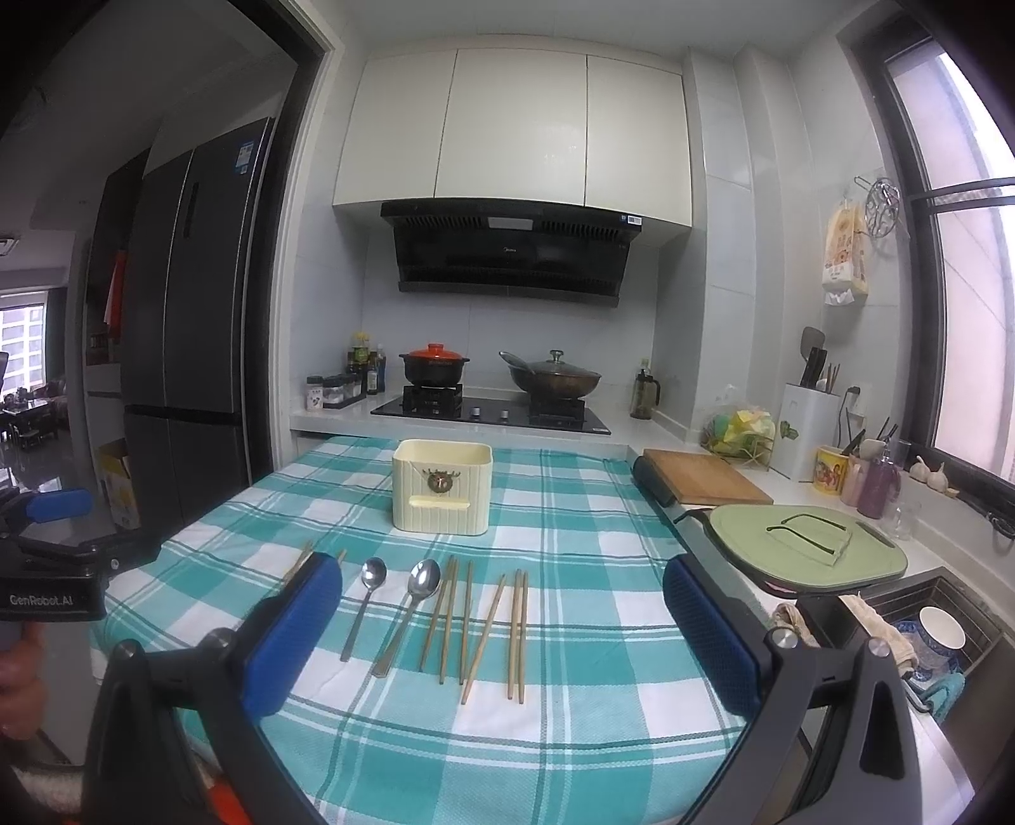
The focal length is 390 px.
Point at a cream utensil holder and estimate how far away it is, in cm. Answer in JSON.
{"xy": [438, 480], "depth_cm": 59.0}
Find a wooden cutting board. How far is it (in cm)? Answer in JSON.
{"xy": [696, 476], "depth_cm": 73.1}
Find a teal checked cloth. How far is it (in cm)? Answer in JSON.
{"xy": [622, 732], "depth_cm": 26.2}
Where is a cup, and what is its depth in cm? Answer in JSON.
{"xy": [830, 465], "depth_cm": 70.3}
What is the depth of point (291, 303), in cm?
99.4
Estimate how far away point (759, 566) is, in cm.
40.6
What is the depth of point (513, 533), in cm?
64.2
